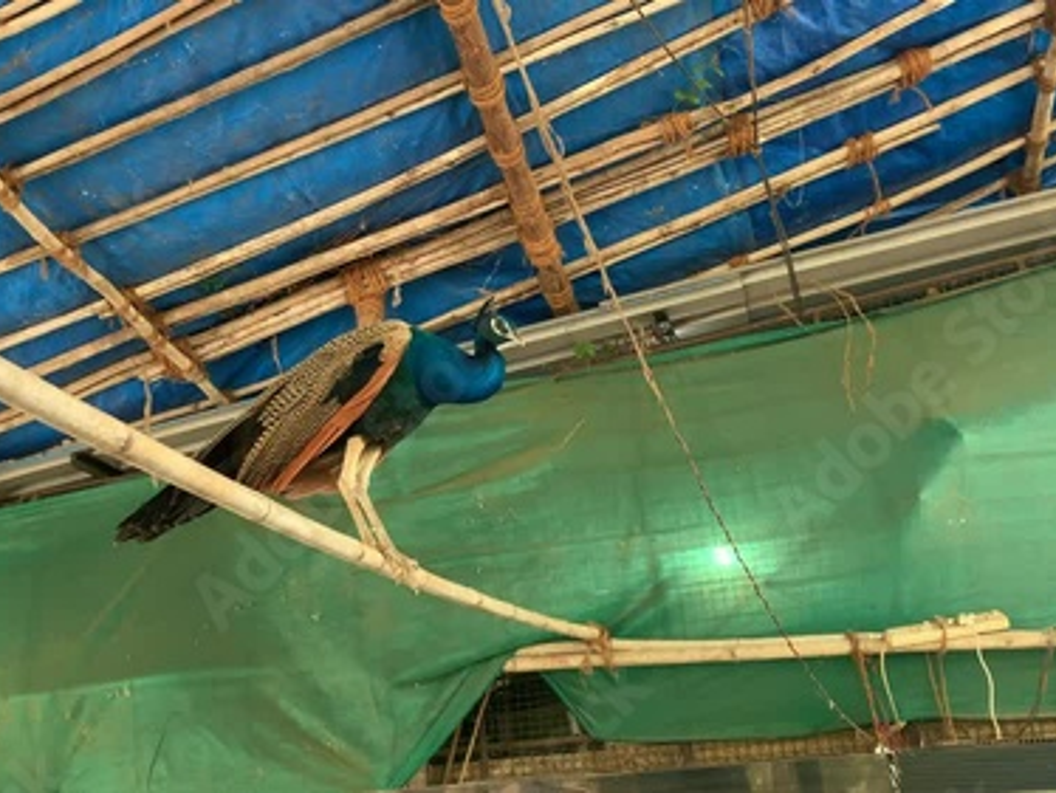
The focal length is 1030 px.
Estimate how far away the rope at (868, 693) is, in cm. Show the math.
Endpoints: (852, 632), (884, 744)
Real size ≈ 25.0 cm
Size in the image = √((884 − 852)² + (744 − 632)²) = 116 px
Distance = focal length × real size ÷ size in the image = 1030 × 25.0 ÷ 116 = 222.0 cm
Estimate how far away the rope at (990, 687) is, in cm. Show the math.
Endpoints: (979, 645), (998, 740)
Real size ≈ 20.2 cm
Size in the image = √((998 − 979)² + (740 − 645)²) = 97 px
Distance = focal length × real size ÷ size in the image = 1030 × 20.2 ÷ 97 = 214.5 cm
